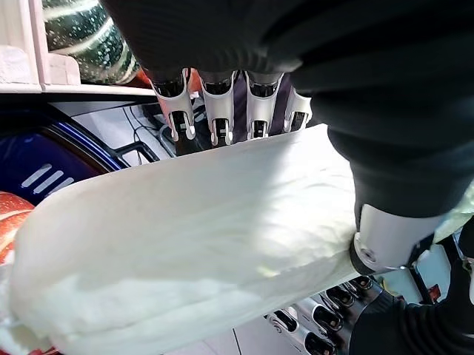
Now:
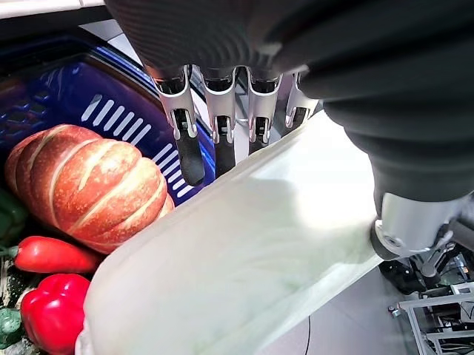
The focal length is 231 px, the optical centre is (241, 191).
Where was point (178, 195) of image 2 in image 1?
hidden
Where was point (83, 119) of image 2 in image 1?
[24, 185]
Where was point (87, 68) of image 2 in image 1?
[41, 139]
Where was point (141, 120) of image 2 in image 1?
hidden
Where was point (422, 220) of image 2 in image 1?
moved
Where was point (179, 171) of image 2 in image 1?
hidden
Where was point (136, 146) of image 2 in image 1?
hidden
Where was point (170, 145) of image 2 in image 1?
hidden
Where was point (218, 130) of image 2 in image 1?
on the gripper
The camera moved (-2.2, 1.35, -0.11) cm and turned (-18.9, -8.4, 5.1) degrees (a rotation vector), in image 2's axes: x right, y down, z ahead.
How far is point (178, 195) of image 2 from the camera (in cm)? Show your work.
In image 1: hidden, so can't triangulate
Depth: about 42.7 cm
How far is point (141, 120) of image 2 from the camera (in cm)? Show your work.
In image 1: hidden, so can't triangulate
Depth: about 37.2 cm
